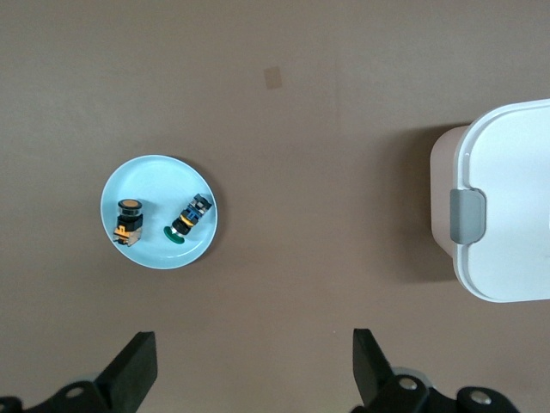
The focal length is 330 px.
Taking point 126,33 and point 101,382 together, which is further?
point 126,33

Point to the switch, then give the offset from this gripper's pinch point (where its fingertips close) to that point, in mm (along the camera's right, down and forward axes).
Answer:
(129,219), offset (-218, -48, 346)

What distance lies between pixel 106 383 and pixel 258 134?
0.437m

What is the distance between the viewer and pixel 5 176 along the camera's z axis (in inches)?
21.04

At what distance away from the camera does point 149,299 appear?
0.577 metres

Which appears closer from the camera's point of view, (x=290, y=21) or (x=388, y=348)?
(x=290, y=21)

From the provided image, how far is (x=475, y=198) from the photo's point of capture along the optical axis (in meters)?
0.369

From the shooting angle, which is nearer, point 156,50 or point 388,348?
point 156,50

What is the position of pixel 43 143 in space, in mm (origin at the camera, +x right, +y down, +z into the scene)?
(-371, -106, 522)

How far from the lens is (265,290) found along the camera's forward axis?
0.569 meters

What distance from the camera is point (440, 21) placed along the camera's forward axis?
0.473 m

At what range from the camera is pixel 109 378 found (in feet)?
0.375

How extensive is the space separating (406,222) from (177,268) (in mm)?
385

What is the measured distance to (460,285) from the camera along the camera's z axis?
56.1 cm

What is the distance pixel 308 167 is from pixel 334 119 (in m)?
0.083

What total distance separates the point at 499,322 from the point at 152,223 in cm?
61.7

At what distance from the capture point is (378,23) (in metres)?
0.475

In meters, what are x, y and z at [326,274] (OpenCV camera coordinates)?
(0.083, 0.107, 0.561)
